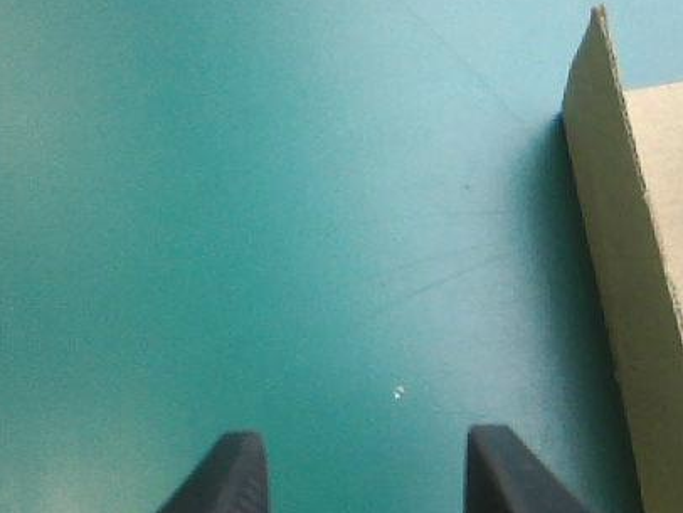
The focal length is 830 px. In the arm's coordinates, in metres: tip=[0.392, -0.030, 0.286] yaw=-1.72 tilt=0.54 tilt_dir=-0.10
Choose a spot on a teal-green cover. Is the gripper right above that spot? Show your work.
Teal-green cover: pixel (78, 160)
Where the gripper would land: (379, 442)
Offset right in the picture ≈ -0.125 m
Offset up in the picture ≈ 0.121 m
Picture right, in the arm's axes = (cos(yaw), sin(yaw)) = (cos(-1.72), sin(-1.72)) = (-0.149, -0.989)
Picture up, in the arm's axes = (-sin(yaw), cos(yaw)) = (0.989, -0.149)
Move = offset right × picture right + offset up × picture up = -0.125 × (-0.149, -0.989) + 0.121 × (0.989, -0.149) = (0.138, 0.106) m
New position = tip + move = (0.392, -0.030) + (0.138, 0.106) = (0.530, 0.076) m
Length of the move = √(0.138² + 0.106²) = 0.174 m
Lined up (within 0.02 m)? 0.174 ≥ 0.02, so no
